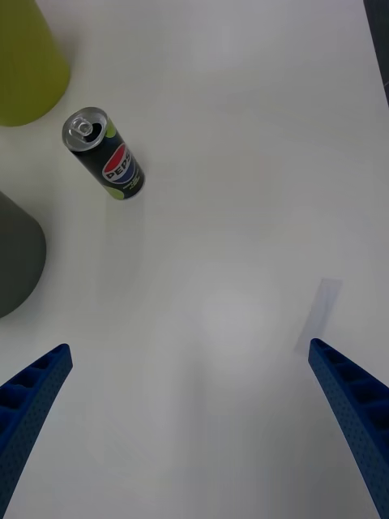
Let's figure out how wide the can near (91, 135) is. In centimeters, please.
4.8 centimeters
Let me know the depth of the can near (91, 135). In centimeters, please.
31.7 centimeters
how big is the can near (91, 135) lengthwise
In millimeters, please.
112 millimeters
